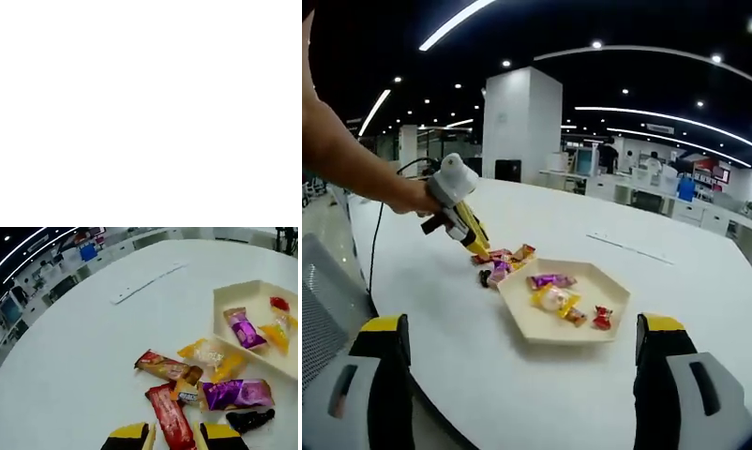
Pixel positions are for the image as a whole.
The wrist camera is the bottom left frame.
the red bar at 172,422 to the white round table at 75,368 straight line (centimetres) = 21.4
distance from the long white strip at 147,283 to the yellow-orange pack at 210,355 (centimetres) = 31.9
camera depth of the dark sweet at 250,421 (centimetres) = 10.5
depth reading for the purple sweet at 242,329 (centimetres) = 17.1
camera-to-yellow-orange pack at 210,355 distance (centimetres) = 16.1
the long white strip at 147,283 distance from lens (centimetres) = 41.4
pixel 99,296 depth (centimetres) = 47.9
